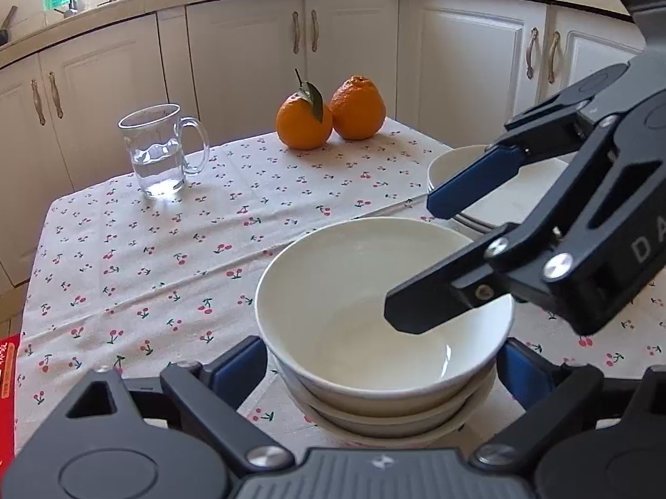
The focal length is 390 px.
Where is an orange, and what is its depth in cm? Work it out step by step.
Pixel: (359, 108)
Edges: (336, 131), (377, 90)
Size in pixels = √((377 − 336)² + (131 − 90)²) = 58 px
Real size ≈ 8.2 cm
Depth = focal length × real size / size in pixels = 390 × 8.2 / 58 = 55.1 cm
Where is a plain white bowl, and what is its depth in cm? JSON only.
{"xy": [408, 425], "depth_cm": 13.1}
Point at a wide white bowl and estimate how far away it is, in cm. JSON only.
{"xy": [321, 293], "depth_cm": 18.8}
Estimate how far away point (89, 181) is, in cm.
92.8
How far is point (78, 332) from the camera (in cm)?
24.3
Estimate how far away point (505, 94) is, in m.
1.026
